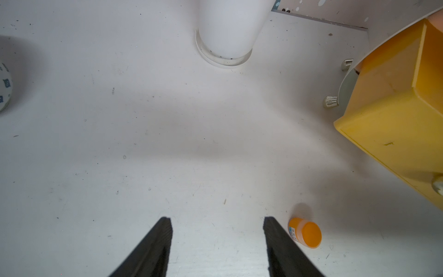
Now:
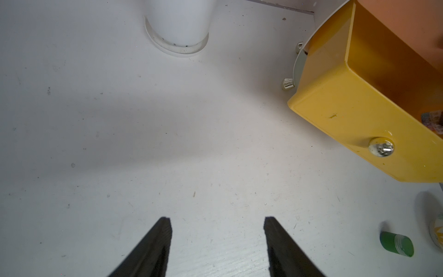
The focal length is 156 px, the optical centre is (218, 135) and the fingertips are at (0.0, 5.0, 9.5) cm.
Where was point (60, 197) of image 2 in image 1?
[112, 184]
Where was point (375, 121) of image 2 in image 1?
[441, 156]
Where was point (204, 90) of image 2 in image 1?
[243, 101]
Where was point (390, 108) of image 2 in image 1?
out of view
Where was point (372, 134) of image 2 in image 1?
[435, 170]
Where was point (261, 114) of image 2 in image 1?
[299, 131]
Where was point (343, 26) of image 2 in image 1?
[408, 46]
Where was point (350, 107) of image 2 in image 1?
[412, 137]
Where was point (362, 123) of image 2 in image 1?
[426, 155]
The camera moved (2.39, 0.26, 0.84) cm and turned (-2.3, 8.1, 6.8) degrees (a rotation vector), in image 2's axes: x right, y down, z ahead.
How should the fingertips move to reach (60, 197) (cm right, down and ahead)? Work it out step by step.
Match in image 1: (112, 184)
Lens distortion: small
With the camera's turn undone = (112, 184) rotated by (2.3, -8.1, -6.8) degrees = (85, 197)
Disparity in x = 85 − 60 = 25 px
Pixels from centre = 85 − 218 = -133 px
Depth = (focal length × move right − pixels from centre × move ahead) / disparity = (156 × 2.39 − (-133) × 0.84) / 25 = (372.84 − (-111.72)) / 25 = 484.56 / 25 = 19.4 cm
Right of the camera ≈ -19.7 cm
Down from the camera ≈ 7.4 cm
Offset = (right, down, depth) − fingertips = (-19.7, 7.4, 19.4) − (0.0, 5.0, 9.5) = (-19.7, 2.4, 9.9) cm
Between the fingers? no
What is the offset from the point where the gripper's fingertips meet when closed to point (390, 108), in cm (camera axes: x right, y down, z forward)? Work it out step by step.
Match in image 1: out of view, so can't triangulate
Estimated depth ≈ 16.0 cm
Right of the camera ≈ 17.7 cm
Down from the camera ≈ -2.6 cm
Offset = (right, down, depth) − fingertips = (17.7, -2.6, 16.0) − (0.0, 5.0, 9.5) = (17.7, -7.6, 6.5) cm
Between the fingers? no
